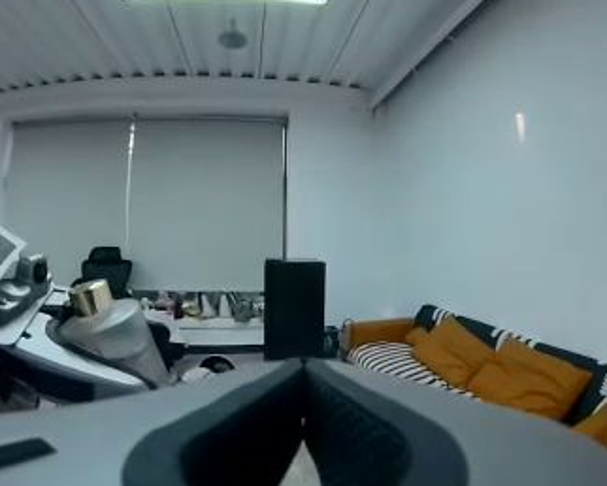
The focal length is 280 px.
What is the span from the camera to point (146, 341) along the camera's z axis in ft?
0.655

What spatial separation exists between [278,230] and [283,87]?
1656mm

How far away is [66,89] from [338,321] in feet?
13.855

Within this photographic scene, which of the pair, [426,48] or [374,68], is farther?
[374,68]

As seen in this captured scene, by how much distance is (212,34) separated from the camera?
2096mm

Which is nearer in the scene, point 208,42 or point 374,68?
point 208,42

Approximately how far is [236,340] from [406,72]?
10.576 ft

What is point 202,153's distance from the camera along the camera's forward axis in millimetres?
3072

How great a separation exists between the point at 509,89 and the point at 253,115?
260.8 cm

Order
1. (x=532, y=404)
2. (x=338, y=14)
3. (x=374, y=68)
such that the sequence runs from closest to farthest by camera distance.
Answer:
(x=532, y=404) < (x=338, y=14) < (x=374, y=68)

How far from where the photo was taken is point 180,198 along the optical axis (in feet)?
9.970

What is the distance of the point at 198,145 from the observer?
306.1 cm

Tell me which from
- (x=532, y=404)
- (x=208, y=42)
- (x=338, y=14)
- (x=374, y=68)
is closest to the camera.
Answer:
(x=532, y=404)

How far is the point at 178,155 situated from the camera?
3.022 m

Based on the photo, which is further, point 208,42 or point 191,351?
point 191,351

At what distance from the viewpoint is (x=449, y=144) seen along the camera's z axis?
202.4cm

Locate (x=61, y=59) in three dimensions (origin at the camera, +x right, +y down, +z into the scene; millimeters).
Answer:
(-2534, -1864, 2065)

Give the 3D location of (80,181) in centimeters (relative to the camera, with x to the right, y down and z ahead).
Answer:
(-264.9, -68.8, 281.1)

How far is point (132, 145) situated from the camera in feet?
9.589

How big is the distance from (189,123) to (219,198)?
0.984 metres

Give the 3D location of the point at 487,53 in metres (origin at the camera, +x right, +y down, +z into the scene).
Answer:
(1.269, -1.281, 1.505)

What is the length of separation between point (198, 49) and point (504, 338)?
3.402 meters

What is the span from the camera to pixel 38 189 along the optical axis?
2.706 meters
